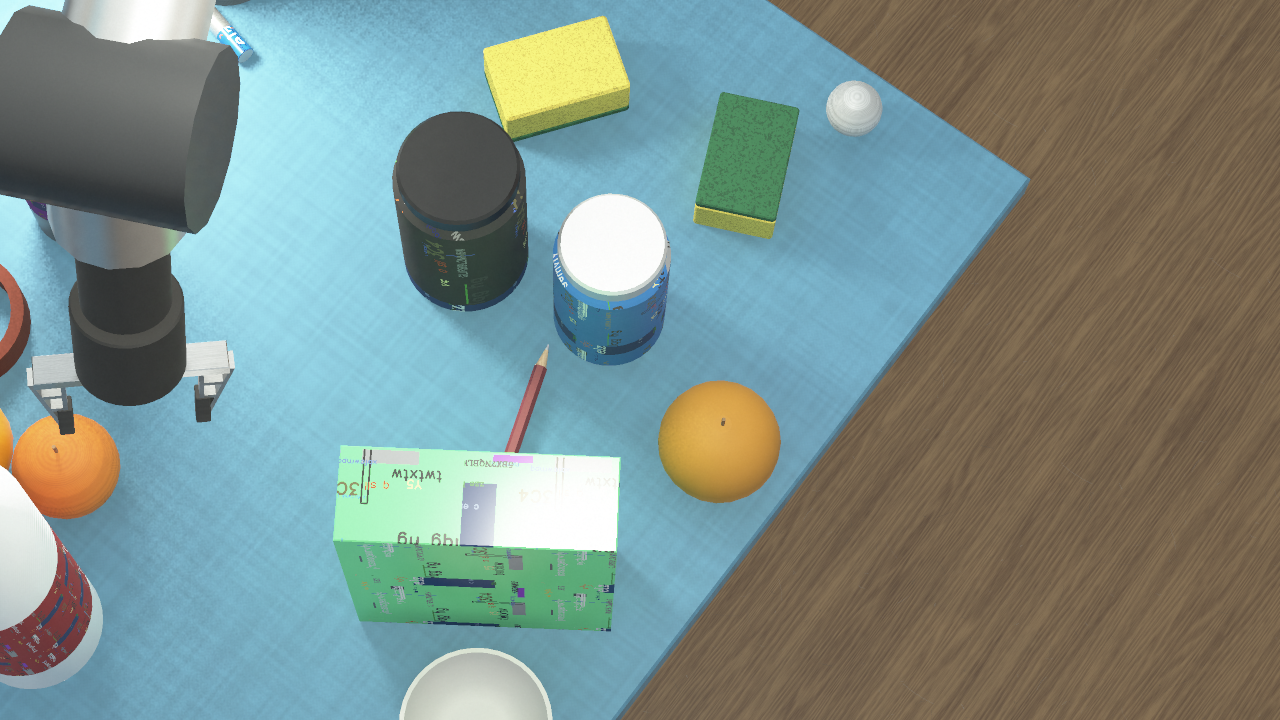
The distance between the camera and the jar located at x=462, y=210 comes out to 5 feet.
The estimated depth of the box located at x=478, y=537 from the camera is 5 feet.
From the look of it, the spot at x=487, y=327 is 6 feet from the camera.
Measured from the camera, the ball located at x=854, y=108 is 6 feet away.
